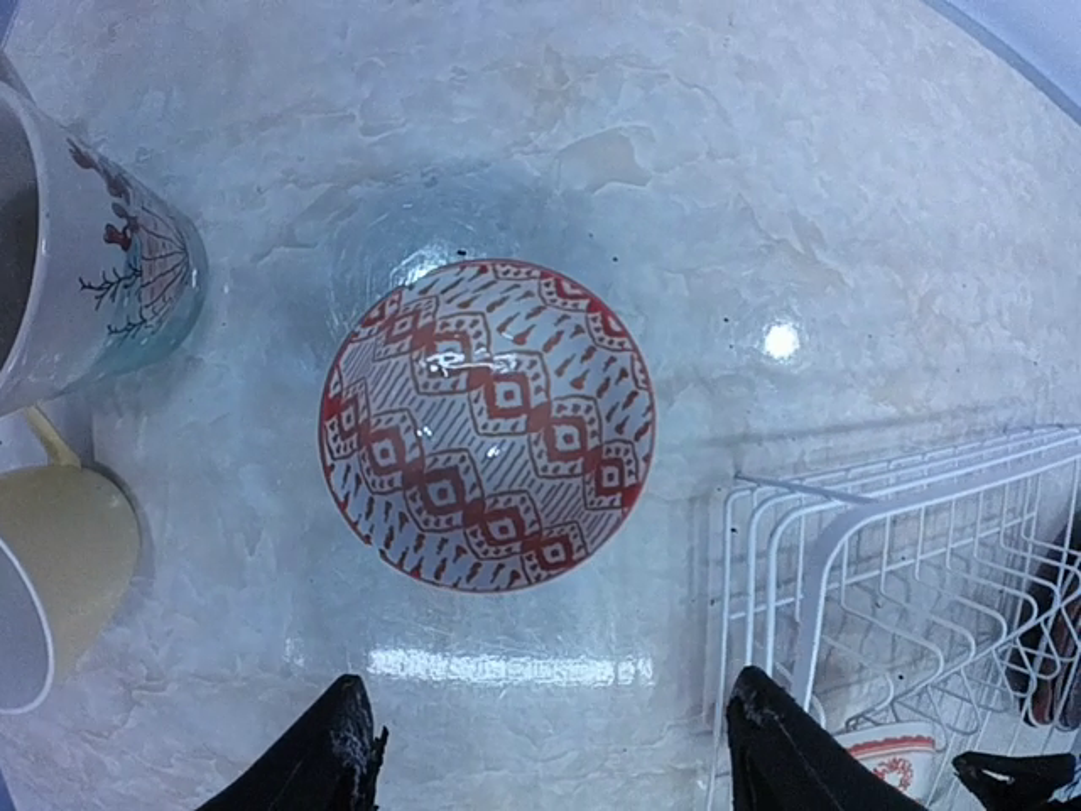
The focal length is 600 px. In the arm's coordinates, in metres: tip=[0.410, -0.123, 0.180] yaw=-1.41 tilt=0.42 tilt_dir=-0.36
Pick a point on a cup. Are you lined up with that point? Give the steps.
Cup: pixel (103, 266)
Where the gripper would land: (466, 498)
Gap right in the image ≈ -0.104 m
Gap up in the image ≈ 0.088 m
Image right, in the arm's axes = (cos(yaw), sin(yaw)) = (cos(-1.41), sin(-1.41)) = (0.160, -0.987)
Image up, in the arm's axes = (-sin(yaw), cos(yaw)) = (0.987, 0.160)
Move = gap right × image right + gap up × image up = -0.104 × (0.160, -0.987) + 0.088 × (0.987, 0.160) = (0.070, 0.117) m
Goal = tip + move = (0.410, -0.123) + (0.070, 0.117) = (0.480, -0.006) m
Length of the move = √(0.070² + 0.117²) = 0.136 m
Lined up (within 0.02 m)? 0.136 ≥ 0.02, so no
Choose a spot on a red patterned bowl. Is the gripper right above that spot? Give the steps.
Red patterned bowl: pixel (485, 421)
Where the gripper would land: (466, 498)
Gap right in the image ≈ 0.010 m
Gap up in the image ≈ 0.031 m
Image right, in the arm's axes = (cos(yaw), sin(yaw)) = (cos(-1.41), sin(-1.41)) = (0.160, -0.987)
Image up, in the arm's axes = (-sin(yaw), cos(yaw)) = (0.987, 0.160)
Move = gap right × image right + gap up × image up = 0.010 × (0.160, -0.987) + 0.031 × (0.987, 0.160) = (0.032, -0.005) m
Goal = tip + move = (0.410, -0.123) + (0.032, -0.005) = (0.442, -0.128) m
Length of the move = √(0.032² + (-0.005)²) = 0.032 m
Lined up (within 0.02 m)? 0.032 ≥ 0.02, so no
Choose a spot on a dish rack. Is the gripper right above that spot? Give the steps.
Dish rack: pixel (872, 583)
Where the gripper would land: (466, 498)
Gap right in the image ≈ 0.239 m
Gap up in the image ≈ -0.082 m
Image right, in the arm's axes = (cos(yaw), sin(yaw)) = (cos(-1.41), sin(-1.41)) = (0.160, -0.987)
Image up, in the arm's axes = (-sin(yaw), cos(yaw)) = (0.987, 0.160)
Move = gap right × image right + gap up × image up = 0.239 × (0.160, -0.987) + (-0.082) × (0.987, 0.160) = (-0.043, -0.249) m
Goal = tip + move = (0.410, -0.123) + (-0.043, -0.249) = (0.367, -0.372) m
Length of the move = √((-0.043)² + (-0.249)²) = 0.253 m
Lined up (within 0.02 m)? 0.253 ≥ 0.02, so no
